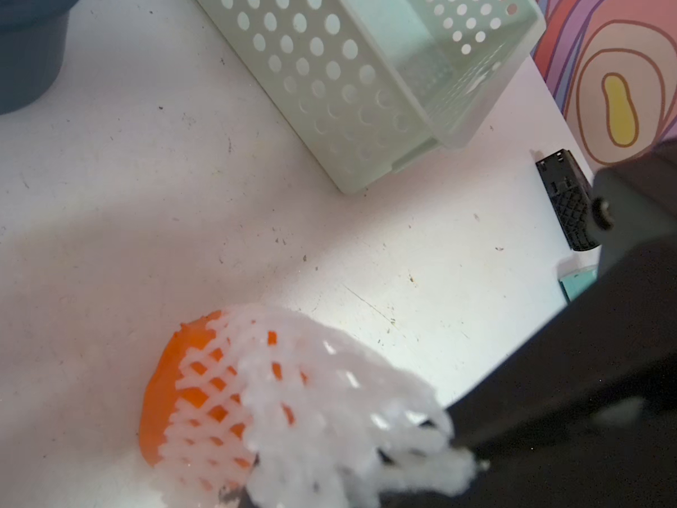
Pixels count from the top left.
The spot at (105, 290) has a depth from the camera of 15.2 centimeters.
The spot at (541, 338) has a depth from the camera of 7.7 centimeters.
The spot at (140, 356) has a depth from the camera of 15.4 centimeters.
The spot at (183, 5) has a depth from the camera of 22.2 centimeters.
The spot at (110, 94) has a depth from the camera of 17.8 centimeters.
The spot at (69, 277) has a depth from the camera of 14.4 centimeters.
